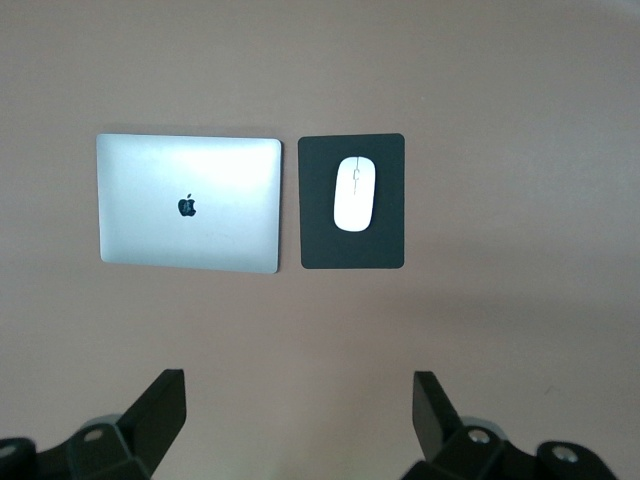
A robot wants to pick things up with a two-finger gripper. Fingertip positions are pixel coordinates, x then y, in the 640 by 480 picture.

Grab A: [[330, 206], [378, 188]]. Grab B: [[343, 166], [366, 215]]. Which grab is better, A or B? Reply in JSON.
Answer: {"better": "A", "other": "too_narrow"}

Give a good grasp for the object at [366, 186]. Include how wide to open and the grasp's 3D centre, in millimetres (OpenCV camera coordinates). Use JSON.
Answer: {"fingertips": [[329, 191], [379, 195]], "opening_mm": 78, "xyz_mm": [48, -79, 603]}

